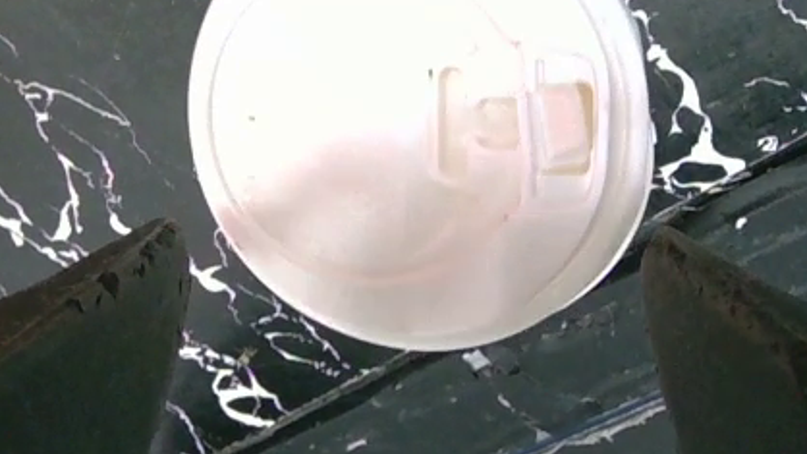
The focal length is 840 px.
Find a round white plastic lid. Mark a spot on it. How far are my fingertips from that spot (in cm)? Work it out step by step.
Where the fingertips would meet: pixel (411, 237), depth ~ 14.9 cm
Round white plastic lid: pixel (419, 114), depth ~ 14.7 cm
Ahead = object depth - fingertip depth = 14.7 - 14.9 = -0.2 cm
Right of the fingertips ~ 0.1 cm
Down from the fingertips ~ -2.2 cm
Distance = sqrt(ahead**2 + right**2 + down**2) = sqrt((-0.2)**2 + 0.1**2 + (-2.2)**2) = 2.2 cm
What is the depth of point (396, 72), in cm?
14.5
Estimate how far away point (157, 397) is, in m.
0.130
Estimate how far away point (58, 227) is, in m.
0.327
